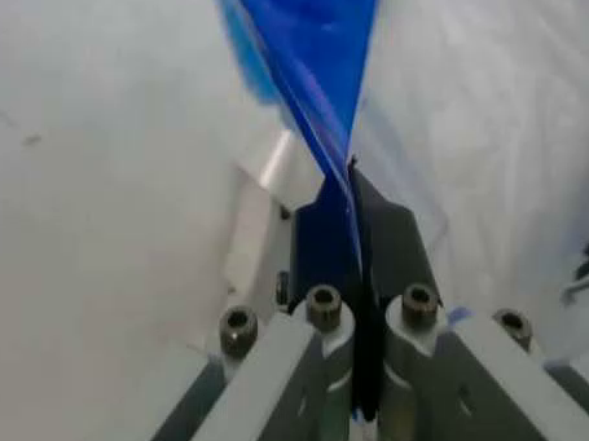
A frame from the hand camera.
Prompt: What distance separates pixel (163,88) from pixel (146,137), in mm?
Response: About 35 millimetres.

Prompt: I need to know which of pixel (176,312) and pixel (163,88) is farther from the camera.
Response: Pixel (176,312).

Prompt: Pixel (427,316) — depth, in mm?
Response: About 88 millimetres.

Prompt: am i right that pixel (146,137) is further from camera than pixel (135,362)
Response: Nope.

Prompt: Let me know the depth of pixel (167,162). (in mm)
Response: About 363 millimetres.

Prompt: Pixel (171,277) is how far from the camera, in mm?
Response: About 411 millimetres.

